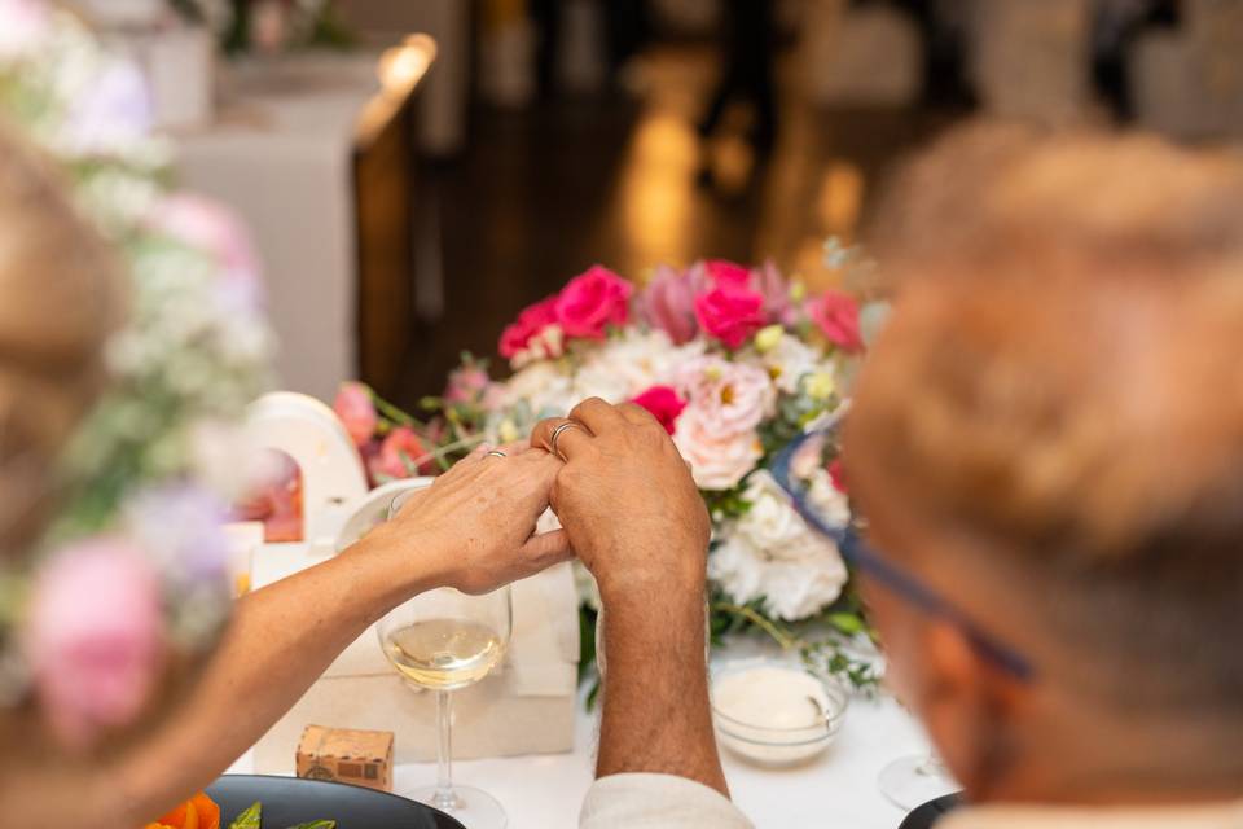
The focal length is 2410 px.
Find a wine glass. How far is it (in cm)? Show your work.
Pixel: (916, 780)
Edge pixels: (881, 785), (952, 777)
Span in pixels = sqrt((952 - 881)^2 + (785 - 777)^2) = 71 px
True span: about 5.0 cm
Distance = focal length * true span / span in pixels = 2410 * 5.0 / 71 = 169.7 cm
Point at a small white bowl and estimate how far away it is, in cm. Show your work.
Pixel: (776, 711)
Edge pixels: (712, 701), (843, 720)
Span in pixels = sqrt((843 - 712)^2 + (720 - 701)^2) = 132 px
True span: about 9.3 cm
Distance = focal length * true span / span in pixels = 2410 * 9.3 / 132 = 169.8 cm
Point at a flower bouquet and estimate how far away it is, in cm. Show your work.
Pixel: (710, 408)
Edge pixels: (352, 385), (846, 494)
Span in pixels = sqrt((846 - 352)^2 + (494 - 385)^2) = 506 px
True span: about 38.8 cm
Distance = focal length * true span / span in pixels = 2410 * 38.8 / 506 = 184.8 cm
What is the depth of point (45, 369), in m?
1.031
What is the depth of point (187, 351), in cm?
108.0
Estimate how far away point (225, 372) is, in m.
1.086
